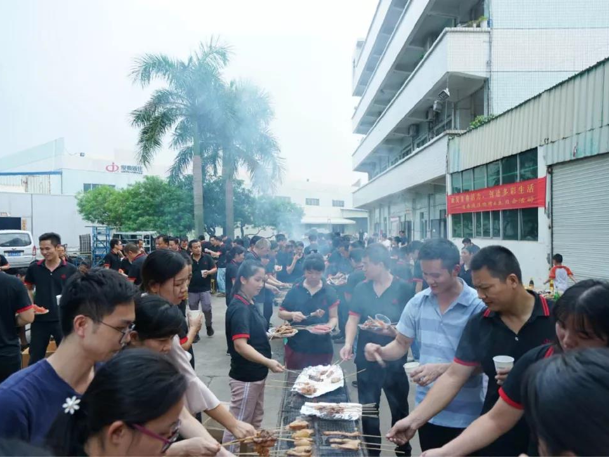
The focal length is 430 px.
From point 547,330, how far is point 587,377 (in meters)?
1.58

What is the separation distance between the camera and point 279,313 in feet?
16.8

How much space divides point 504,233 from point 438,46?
659 cm

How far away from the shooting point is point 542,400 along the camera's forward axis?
1.06m

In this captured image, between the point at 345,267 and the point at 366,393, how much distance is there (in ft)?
20.5

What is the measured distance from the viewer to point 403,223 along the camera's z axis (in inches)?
951

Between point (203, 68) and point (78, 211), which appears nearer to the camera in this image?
point (203, 68)

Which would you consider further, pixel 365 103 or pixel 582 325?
pixel 365 103

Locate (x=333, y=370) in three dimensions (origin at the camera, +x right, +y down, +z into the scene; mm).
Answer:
(269, 1326, 4033)

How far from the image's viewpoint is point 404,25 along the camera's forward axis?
18.6 meters

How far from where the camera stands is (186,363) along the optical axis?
2725 mm

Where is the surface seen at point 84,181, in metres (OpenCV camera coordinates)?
(-21.15, -4.55, 41.94)

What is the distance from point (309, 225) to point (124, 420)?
53.3 metres

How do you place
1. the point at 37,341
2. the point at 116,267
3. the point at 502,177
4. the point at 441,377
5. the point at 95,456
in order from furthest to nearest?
the point at 502,177 > the point at 116,267 > the point at 37,341 > the point at 441,377 > the point at 95,456

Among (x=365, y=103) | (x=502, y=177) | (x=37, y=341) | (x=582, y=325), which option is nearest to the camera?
(x=582, y=325)

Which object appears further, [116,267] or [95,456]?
[116,267]

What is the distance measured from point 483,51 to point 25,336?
13645mm

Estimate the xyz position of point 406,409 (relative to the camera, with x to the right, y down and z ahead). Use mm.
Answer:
(955, 1691, 4053)

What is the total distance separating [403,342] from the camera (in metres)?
3.38

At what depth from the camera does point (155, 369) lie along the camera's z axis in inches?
56.1

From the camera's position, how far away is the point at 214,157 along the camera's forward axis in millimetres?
21438

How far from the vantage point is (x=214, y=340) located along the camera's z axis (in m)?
8.56

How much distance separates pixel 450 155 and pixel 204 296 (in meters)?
10.0
